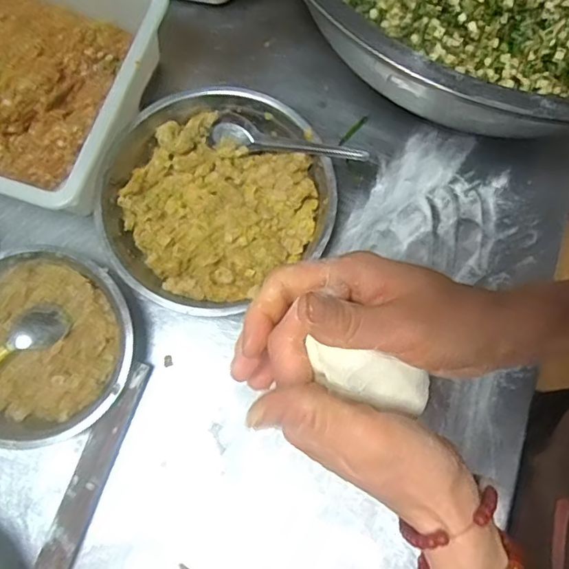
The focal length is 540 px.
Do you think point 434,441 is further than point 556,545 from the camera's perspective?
No

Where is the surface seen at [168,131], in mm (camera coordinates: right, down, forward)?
(-115, -150, 530)

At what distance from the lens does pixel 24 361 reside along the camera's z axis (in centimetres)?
49.0

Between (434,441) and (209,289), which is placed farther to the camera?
(209,289)

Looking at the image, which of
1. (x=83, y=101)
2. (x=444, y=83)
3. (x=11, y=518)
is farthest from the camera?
(x=83, y=101)

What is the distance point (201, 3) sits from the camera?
61.3cm

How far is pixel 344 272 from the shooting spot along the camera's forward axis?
24.8cm

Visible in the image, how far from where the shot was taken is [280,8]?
1.984 ft

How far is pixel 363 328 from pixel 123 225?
361 millimetres

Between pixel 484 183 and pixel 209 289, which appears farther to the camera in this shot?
pixel 484 183

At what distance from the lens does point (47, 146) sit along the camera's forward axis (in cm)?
54.1

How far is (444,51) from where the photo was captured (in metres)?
0.51

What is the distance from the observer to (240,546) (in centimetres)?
49.0

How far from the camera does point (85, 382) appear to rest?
0.50 metres

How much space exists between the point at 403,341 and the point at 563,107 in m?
0.27

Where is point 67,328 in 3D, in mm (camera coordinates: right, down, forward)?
(-203, 41, 504)

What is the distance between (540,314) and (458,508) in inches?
3.74

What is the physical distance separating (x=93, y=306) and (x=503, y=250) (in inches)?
16.27

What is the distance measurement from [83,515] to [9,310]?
7.85 inches

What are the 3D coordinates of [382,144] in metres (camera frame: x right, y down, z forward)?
(0.105, -0.151, 0.580)

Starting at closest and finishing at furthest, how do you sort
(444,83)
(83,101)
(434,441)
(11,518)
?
(434,441), (444,83), (11,518), (83,101)

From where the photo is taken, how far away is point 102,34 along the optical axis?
54.6 centimetres

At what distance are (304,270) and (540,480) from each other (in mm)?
353
